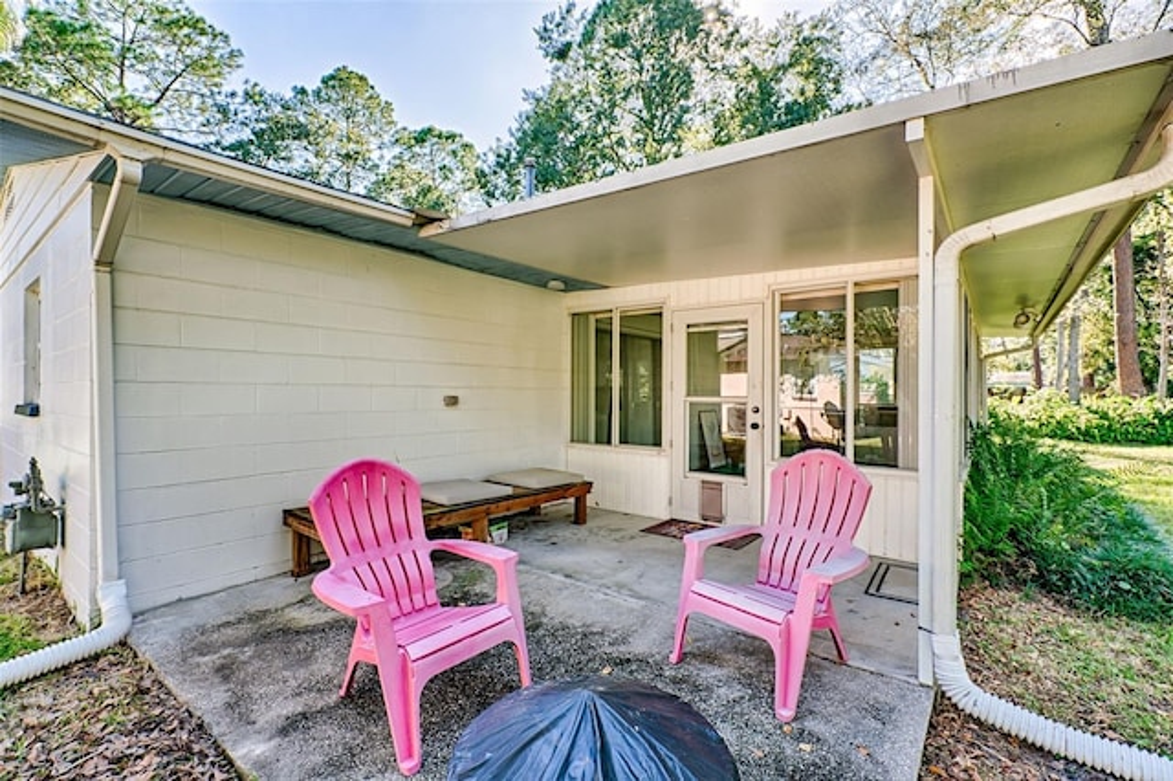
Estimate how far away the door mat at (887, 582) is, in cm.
393.0
